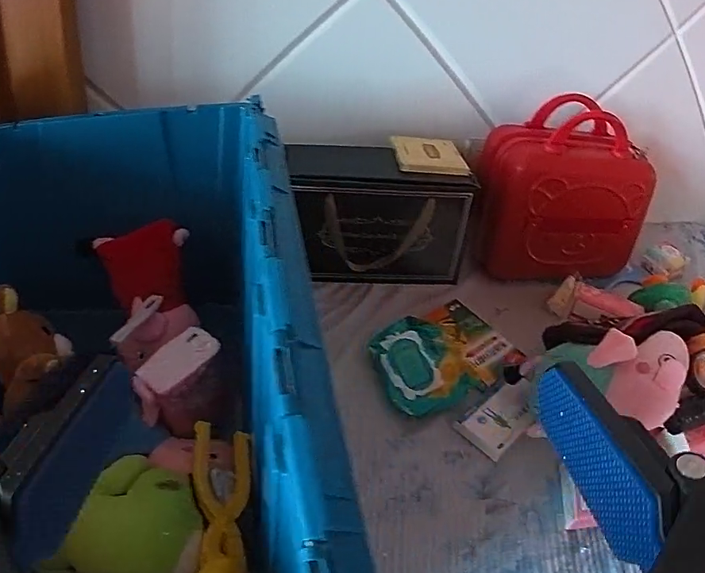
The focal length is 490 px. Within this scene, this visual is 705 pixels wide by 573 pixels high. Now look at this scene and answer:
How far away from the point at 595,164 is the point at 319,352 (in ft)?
1.903

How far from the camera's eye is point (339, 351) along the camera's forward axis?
2.103ft

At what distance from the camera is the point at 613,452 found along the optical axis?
0.075 meters

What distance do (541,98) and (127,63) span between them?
0.681m

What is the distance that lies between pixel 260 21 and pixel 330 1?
0.346 ft

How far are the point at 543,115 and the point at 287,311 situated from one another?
0.593 m

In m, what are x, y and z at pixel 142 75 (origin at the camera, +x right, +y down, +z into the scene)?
(-0.317, -0.310, 0.634)

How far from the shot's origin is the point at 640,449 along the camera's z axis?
7.3cm

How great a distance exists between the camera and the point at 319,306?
27.68 inches

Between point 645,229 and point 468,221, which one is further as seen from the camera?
point 645,229

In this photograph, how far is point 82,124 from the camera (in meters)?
0.489

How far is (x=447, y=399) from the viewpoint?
56.7 cm

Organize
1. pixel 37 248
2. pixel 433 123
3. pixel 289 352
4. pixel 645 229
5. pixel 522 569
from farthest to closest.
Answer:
pixel 645 229 → pixel 433 123 → pixel 37 248 → pixel 522 569 → pixel 289 352

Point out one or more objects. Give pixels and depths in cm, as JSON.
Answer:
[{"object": "blue container", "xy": [285, 398], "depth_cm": 22.4}]

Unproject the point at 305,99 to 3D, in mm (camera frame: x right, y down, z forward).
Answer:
(-71, -284, 703)

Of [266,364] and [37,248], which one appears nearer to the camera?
[266,364]

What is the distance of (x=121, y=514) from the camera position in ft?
1.083

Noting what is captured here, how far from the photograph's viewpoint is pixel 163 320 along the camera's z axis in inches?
21.13
